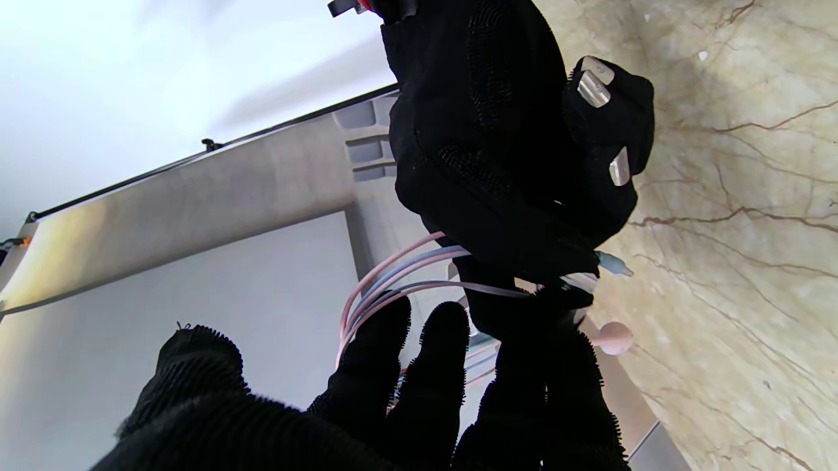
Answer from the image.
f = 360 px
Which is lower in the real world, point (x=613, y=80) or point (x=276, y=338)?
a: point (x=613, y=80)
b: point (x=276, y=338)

a

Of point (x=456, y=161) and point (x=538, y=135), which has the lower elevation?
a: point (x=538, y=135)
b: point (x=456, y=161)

a

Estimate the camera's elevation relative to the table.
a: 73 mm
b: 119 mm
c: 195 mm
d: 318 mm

c

